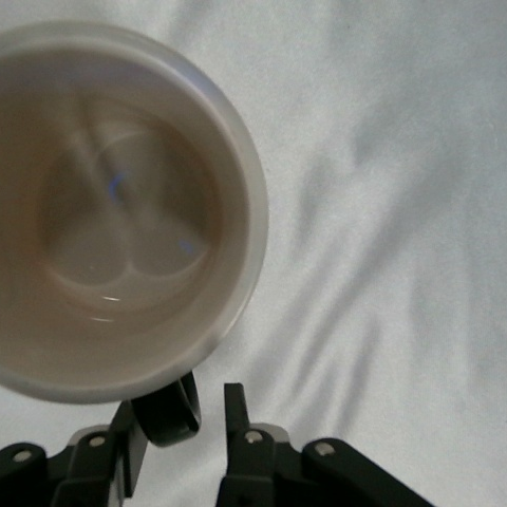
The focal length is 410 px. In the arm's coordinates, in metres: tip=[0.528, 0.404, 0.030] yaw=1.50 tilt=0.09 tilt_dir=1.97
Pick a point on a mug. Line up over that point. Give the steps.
Mug: at (73, 200)
Going straight down, the gripper lands at: (185, 403)
Gap right in the picture: about -0.047 m
Gap up in the picture: about 0.083 m
Picture right, in the arm's axes = (cos(yaw), sin(yaw)) = (cos(1.50), sin(1.50)) = (0.071, 0.997)
Picture up, in the arm's axes = (-sin(yaw), cos(yaw)) = (-0.997, 0.071)
Move = gap right * picture right + gap up * picture up = -0.047 * (0.071, 0.997) + 0.083 * (-0.997, 0.071) = (-0.086, -0.041) m
New position = tip + move = (0.528, 0.404) + (-0.086, -0.041) = (0.442, 0.363) m
Distance to move = sqrt((-0.086)^2 + (-0.041)^2) = 0.095 m
Lined up to begin with (within 0.02 m)? 0.095 >= 0.02, so no
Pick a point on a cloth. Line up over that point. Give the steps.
Cloth: at (390, 333)
Going straight down, the gripper lands at: (185, 403)
Gap right in the picture: about 0.102 m
Gap up in the picture: about 0.017 m
Picture right, in the arm's axes = (cos(yaw), sin(yaw)) = (cos(1.50), sin(1.50)) = (0.071, 0.997)
Picture up, in the arm's axes = (-sin(yaw), cos(yaw)) = (-0.997, 0.071)
Move = gap right * picture right + gap up * picture up = 0.102 * (0.071, 0.997) + 0.017 * (-0.997, 0.071) = (-0.010, 0.103) m
New position = tip + move = (0.528, 0.404) + (-0.010, 0.103) = (0.518, 0.507) m
Distance to move = sqrt((-0.010)^2 + 0.103^2) = 0.103 m
Lined up to begin with (within 0.02 m)? 0.103 >= 0.02, so no
